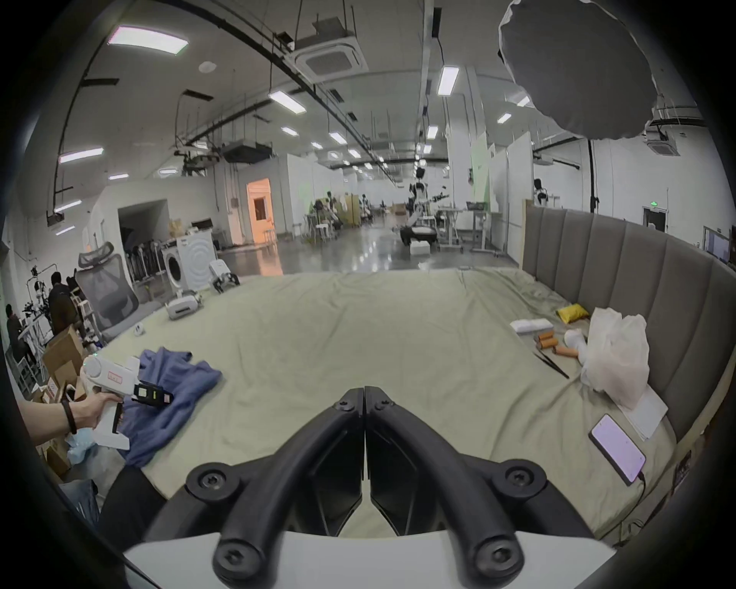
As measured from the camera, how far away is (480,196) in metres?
3.36

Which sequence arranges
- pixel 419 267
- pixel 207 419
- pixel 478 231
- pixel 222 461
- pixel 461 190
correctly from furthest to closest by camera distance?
pixel 461 190 > pixel 478 231 > pixel 419 267 > pixel 207 419 > pixel 222 461

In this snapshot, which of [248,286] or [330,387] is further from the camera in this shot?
[248,286]

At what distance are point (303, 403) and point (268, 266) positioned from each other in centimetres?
392.6

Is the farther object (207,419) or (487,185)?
(487,185)

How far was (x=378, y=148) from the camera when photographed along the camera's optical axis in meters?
6.72

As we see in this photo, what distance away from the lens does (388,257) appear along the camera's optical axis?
360.3 centimetres

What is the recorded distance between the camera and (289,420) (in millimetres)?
340

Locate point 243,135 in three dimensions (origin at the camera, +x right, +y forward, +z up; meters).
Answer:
(-4.249, 5.323, 5.459)

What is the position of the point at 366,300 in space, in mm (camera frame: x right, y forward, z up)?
(-7, 803, -22)

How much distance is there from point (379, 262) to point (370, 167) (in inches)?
198.64

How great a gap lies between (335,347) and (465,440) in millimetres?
375

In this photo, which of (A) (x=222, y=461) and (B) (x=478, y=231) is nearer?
(A) (x=222, y=461)

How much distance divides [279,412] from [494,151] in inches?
187.35

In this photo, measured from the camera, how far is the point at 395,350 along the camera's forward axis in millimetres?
520

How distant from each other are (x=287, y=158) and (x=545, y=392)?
783.3cm

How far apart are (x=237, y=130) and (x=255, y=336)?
27.809 ft

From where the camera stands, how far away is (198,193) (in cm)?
559.2

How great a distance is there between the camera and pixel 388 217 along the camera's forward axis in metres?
6.93

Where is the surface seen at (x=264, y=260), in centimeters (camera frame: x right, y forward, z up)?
(-227.5, 440.7, 76.2)

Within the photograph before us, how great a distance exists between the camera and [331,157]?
21.862 feet

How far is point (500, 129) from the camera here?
5.34 meters

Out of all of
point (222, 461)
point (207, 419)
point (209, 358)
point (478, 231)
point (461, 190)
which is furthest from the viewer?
point (461, 190)
